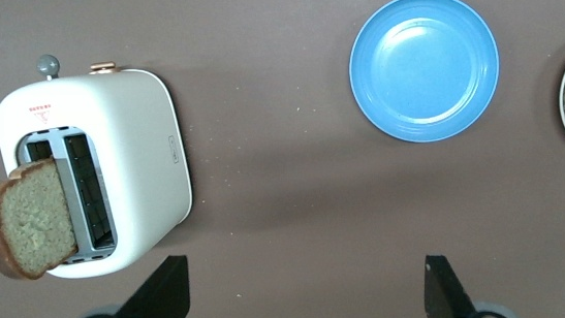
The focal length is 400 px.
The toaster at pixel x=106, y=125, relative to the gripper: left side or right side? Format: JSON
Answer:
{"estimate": "left"}
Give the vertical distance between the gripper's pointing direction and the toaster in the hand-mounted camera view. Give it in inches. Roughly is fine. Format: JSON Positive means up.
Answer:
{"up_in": 1}
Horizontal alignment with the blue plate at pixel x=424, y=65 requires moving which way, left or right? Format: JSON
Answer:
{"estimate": "right"}
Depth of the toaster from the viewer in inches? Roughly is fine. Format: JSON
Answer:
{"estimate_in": 16}
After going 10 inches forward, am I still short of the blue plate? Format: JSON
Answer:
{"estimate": true}
